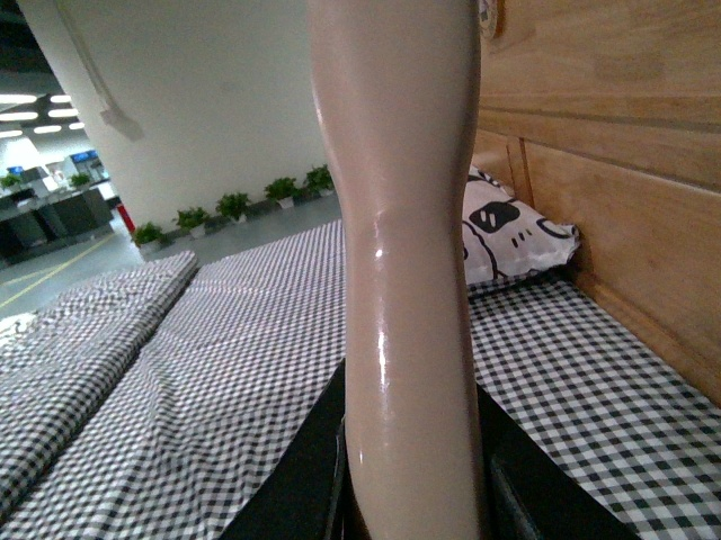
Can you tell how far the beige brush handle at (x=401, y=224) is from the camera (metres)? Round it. roughly 0.09 m
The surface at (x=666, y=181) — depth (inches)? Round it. roughly 20 in
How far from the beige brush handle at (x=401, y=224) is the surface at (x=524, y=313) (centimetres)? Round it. roughly 74 cm
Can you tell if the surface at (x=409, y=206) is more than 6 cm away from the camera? yes
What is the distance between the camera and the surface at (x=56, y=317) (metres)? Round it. roughly 1.41 m
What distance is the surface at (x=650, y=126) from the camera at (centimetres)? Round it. roughly 51 cm
